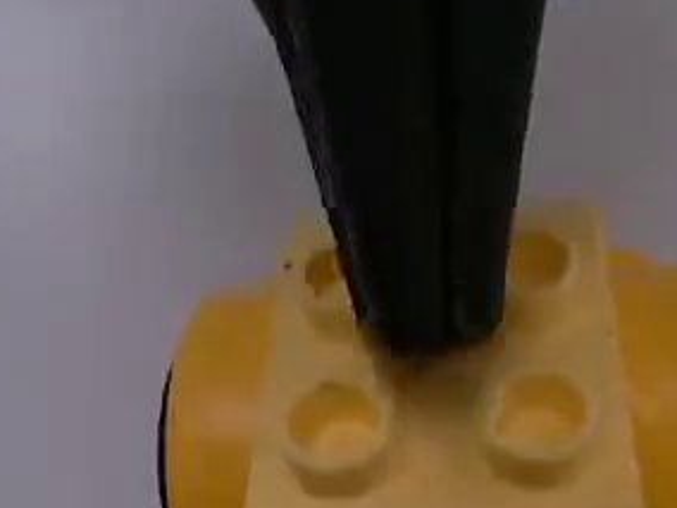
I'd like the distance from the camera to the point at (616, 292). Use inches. 3.5 in.
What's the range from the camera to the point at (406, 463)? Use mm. 73 mm.
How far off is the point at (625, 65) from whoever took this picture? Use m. 0.162 m.
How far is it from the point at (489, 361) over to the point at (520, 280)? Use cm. 1.1 cm.
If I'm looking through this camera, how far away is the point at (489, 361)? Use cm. 7.8 cm.
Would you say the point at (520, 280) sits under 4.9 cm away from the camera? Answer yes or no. No.
